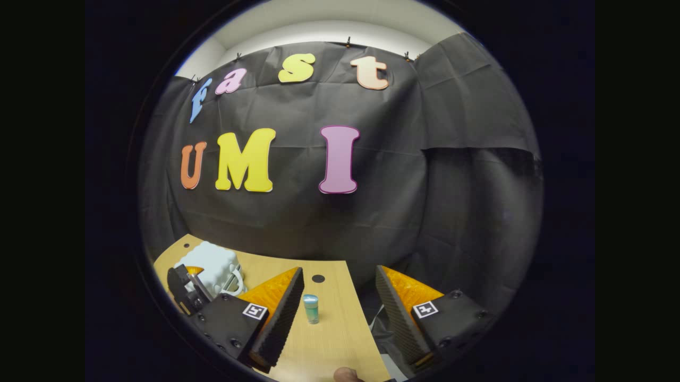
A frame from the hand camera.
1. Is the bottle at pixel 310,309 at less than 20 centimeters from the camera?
no
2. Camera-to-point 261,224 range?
I'd say 67.6 centimeters.
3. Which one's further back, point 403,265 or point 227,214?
Probably point 403,265.
